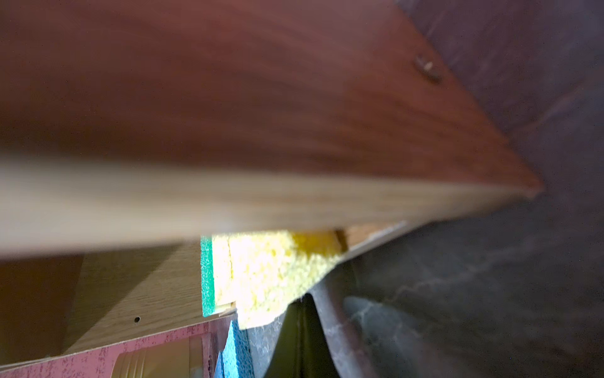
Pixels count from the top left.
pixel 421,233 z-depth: 2.4 inches
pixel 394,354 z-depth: 2.7 inches
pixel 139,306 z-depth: 9.5 inches
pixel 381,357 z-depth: 2.8 inches
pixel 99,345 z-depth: 8.5 inches
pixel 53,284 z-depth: 7.6 inches
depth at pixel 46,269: 7.3 inches
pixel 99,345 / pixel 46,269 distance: 3.6 inches
